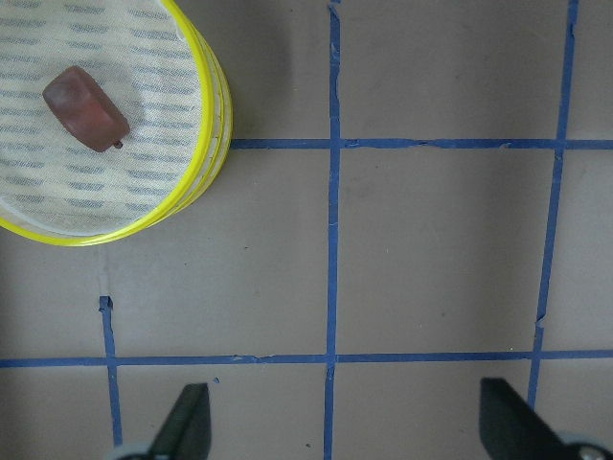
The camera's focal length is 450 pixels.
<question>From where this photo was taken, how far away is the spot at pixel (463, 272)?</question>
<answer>approx. 48.9 centimeters</answer>
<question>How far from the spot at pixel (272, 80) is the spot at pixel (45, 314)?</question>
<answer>approx. 34.9 centimeters</answer>
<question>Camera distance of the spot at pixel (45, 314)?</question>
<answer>approx. 48.3 centimeters</answer>
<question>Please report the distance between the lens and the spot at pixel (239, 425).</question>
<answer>approx. 51.7 centimeters</answer>
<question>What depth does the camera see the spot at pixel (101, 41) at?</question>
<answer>approx. 35.3 centimeters</answer>
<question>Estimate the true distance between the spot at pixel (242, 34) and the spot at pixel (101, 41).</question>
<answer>approx. 13.6 centimeters</answer>
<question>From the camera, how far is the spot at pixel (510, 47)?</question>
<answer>approx. 44.1 centimeters</answer>
